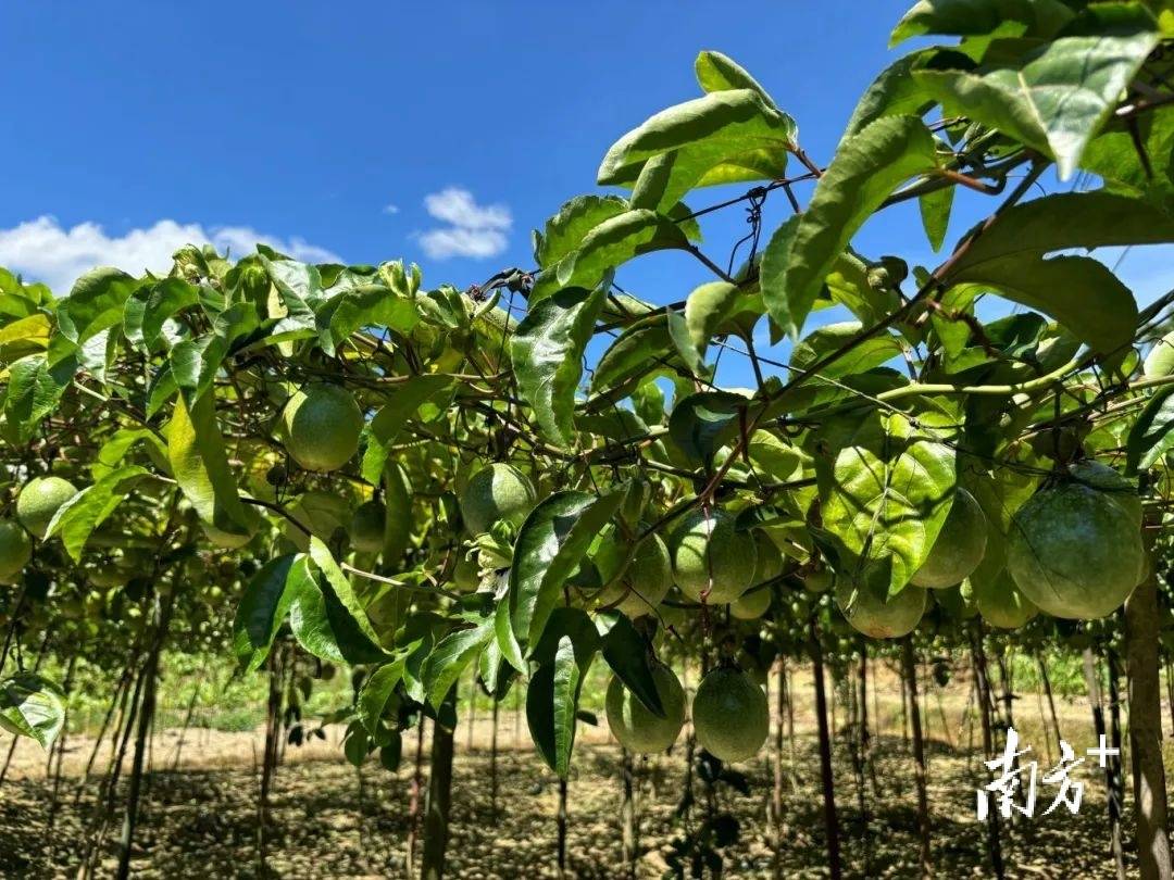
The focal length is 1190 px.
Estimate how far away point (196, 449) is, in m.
0.789
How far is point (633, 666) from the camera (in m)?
0.675
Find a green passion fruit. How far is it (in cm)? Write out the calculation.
Pixel: (1075, 551)
Opposite edges: (1028, 500), (1121, 603)
Span in pixels = √((1121 − 1028)² + (603 − 500)²) = 139 px
Real span ≈ 7.0 cm
Distance from the camera = focal length × real span / span in pixels = 1190 × 7.0 / 139 = 59.9 cm
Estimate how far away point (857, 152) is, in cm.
47.0
